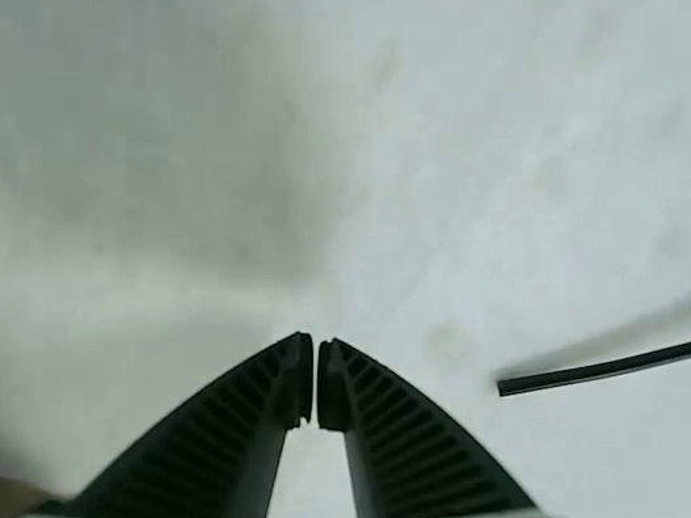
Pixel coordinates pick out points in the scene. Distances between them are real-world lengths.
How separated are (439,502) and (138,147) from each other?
0.090 meters

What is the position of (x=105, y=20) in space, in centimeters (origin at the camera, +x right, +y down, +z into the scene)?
(-4.6, -4.6, 11.5)

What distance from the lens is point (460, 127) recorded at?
0.427 ft

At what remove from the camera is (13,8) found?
0.369 ft

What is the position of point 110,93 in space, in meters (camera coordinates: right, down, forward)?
(-0.047, -0.033, 0.120)

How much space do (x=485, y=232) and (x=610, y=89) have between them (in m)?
0.040

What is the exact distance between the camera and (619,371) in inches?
6.06

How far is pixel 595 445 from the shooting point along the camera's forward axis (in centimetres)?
16.6

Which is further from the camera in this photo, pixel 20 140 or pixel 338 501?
pixel 338 501

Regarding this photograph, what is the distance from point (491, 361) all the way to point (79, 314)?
101mm

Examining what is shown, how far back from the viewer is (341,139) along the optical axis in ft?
0.420

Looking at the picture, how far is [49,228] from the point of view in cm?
12.8

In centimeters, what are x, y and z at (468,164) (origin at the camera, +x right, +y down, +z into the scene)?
(2.7, -2.1, 13.3)

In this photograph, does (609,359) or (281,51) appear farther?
(609,359)

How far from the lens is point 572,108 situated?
13.1 centimetres

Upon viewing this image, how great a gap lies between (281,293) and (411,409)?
4.8cm

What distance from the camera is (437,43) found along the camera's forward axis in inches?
4.86

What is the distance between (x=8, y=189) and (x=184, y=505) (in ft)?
0.264

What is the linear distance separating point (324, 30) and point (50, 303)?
0.280 feet

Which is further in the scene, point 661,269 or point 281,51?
point 661,269

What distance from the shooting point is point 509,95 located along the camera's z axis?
12.9 cm
